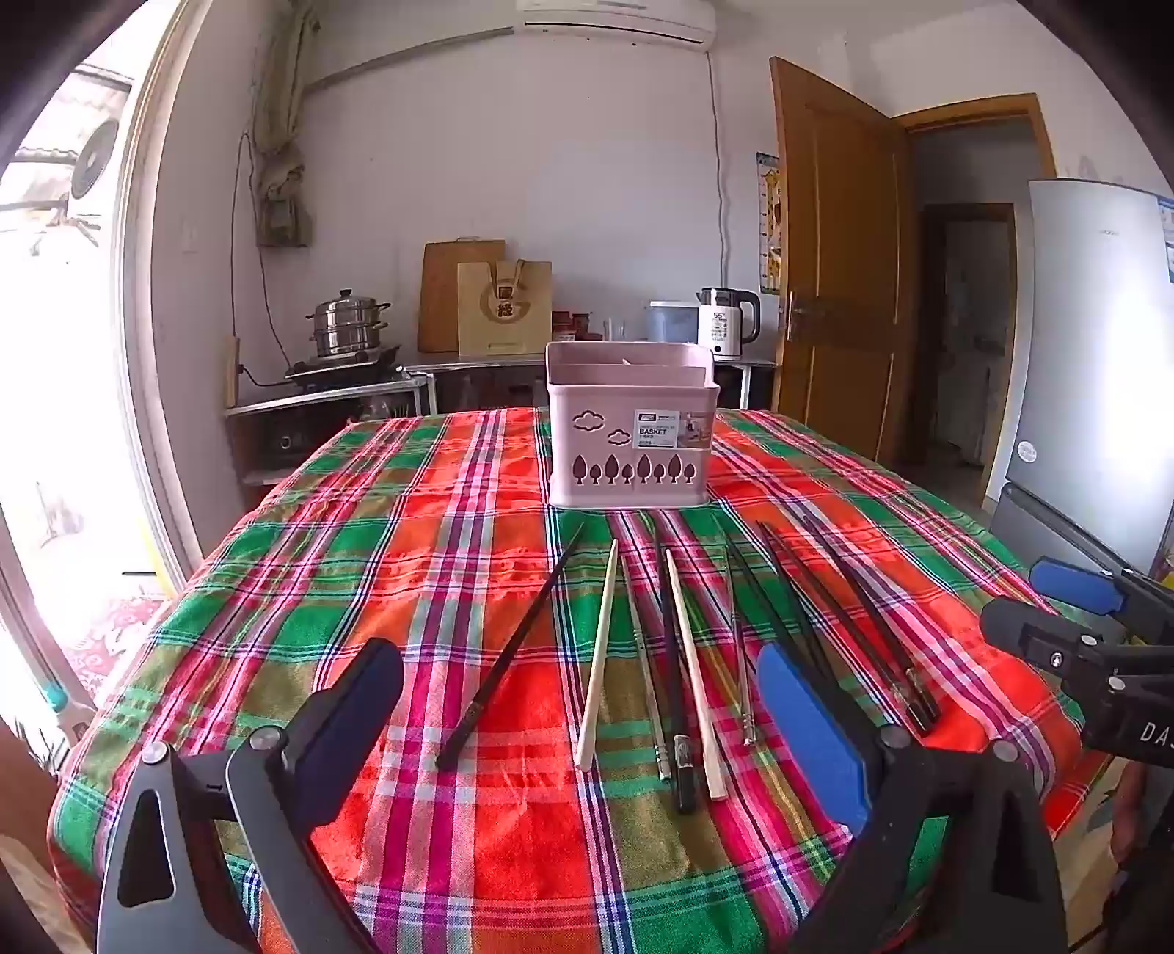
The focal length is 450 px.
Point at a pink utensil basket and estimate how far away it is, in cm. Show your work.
Pixel: (629, 426)
Opposite edges: (550, 425), (712, 425)
Span in the image = 712 - 550 = 162 px
Physical span: about 14.0 cm
Distance = focal length * physical span / span in the image = 450 * 14.0 / 162 = 38.9 cm
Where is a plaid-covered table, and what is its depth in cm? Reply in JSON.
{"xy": [331, 558], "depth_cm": 31.3}
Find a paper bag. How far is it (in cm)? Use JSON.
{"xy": [505, 309], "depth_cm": 135.4}
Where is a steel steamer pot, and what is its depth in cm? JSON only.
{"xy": [349, 323], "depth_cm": 123.9}
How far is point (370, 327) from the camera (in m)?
1.296
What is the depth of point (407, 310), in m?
1.530
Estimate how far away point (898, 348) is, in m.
1.490
